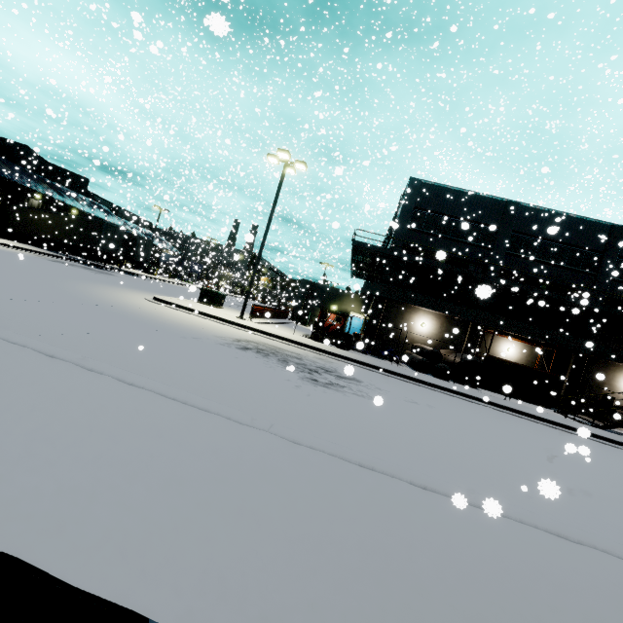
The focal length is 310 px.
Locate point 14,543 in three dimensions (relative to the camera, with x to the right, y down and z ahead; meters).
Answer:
(-1.61, 1.26, 1.69)

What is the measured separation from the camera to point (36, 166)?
120ft

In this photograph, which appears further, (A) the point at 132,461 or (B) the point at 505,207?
(B) the point at 505,207

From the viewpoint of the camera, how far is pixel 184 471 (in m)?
2.72

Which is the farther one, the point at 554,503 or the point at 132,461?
the point at 554,503

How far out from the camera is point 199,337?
10.6 m

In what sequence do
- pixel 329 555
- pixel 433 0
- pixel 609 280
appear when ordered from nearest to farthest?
pixel 329 555
pixel 433 0
pixel 609 280

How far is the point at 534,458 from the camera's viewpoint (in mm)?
7723

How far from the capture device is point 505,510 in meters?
3.70

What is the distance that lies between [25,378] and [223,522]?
9.87 ft

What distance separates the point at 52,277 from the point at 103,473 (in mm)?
16165

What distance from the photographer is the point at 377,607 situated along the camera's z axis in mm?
1951

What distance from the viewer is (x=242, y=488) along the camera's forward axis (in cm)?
273

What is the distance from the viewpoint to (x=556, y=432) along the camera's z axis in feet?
42.0

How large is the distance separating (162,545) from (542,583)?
3.10 meters

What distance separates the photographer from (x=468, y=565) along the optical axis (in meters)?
2.61

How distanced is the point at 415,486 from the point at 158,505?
287 centimetres

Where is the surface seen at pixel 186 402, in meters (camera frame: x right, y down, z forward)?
(-1.67, 1.22, 4.16)

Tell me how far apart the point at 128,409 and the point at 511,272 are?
94.6ft

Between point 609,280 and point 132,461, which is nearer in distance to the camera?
point 132,461

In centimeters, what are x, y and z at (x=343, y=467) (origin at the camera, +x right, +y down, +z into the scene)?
(37, 184, 367)

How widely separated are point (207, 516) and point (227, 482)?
1.52 feet

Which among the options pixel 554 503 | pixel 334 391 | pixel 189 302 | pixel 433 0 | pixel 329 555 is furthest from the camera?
pixel 189 302
